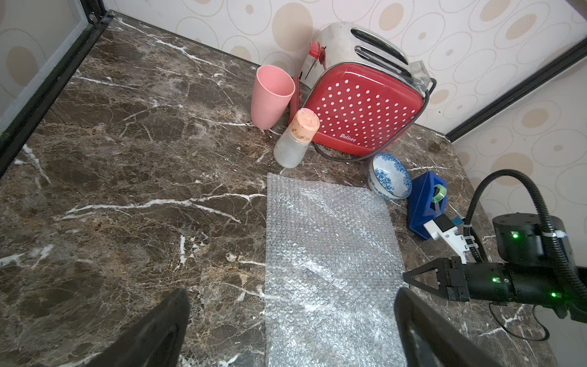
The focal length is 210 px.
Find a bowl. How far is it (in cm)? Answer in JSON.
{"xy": [388, 180], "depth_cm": 53.1}
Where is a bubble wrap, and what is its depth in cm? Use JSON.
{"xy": [335, 263], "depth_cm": 38.6}
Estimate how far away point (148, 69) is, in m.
0.42
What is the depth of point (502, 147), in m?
0.72
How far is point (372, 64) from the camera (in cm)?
37.3
